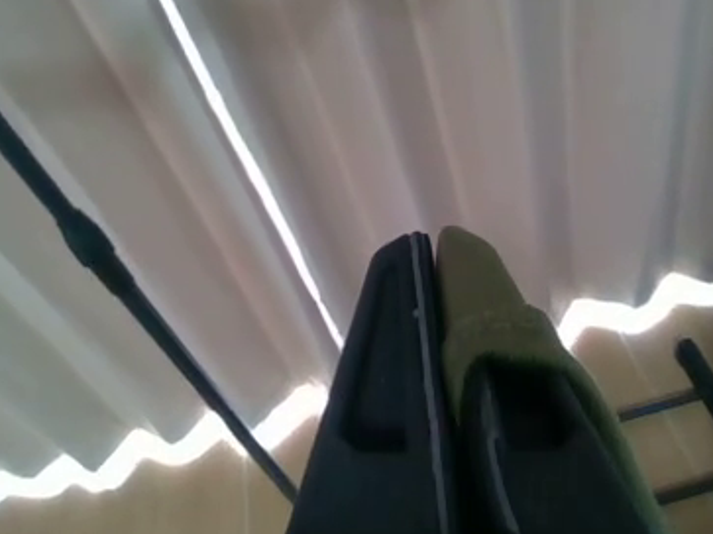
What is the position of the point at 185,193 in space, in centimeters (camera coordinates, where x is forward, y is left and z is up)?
(88.7, 23.3, 10.0)

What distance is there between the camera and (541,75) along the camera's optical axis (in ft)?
2.677

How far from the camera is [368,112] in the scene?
82.9 cm

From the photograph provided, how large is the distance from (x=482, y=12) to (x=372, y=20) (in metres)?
0.131

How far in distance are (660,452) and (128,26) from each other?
1057mm

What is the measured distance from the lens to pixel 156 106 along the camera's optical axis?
796 mm

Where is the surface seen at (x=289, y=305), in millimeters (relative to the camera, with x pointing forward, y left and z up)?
(1062, 109, -64)

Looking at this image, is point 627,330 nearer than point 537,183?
No

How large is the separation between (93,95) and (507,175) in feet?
1.826

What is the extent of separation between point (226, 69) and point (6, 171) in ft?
1.056

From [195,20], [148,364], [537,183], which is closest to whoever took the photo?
[195,20]

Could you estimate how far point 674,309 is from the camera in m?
1.196

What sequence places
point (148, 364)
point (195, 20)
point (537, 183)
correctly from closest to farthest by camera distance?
point (195, 20), point (537, 183), point (148, 364)

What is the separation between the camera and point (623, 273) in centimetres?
110.3

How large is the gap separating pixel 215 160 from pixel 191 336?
1.175 ft

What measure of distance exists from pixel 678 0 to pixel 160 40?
0.615 m

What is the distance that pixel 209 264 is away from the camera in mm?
976

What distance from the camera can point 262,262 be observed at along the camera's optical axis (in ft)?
3.248

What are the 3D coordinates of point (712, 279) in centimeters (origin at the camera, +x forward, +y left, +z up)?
(113.6, -65.1, -2.3)

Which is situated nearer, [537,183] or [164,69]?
[164,69]

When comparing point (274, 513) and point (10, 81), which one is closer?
point (10, 81)

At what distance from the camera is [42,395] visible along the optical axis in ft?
3.858

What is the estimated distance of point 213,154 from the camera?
847 mm
